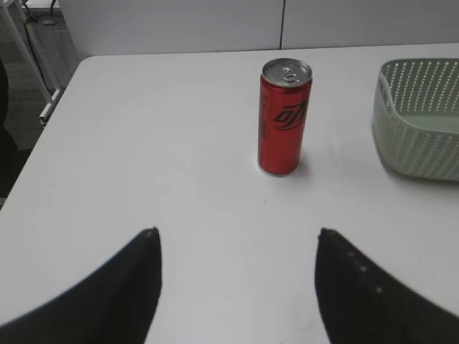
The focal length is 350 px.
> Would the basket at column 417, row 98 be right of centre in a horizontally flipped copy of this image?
no
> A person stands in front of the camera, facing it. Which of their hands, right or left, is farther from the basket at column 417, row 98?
right
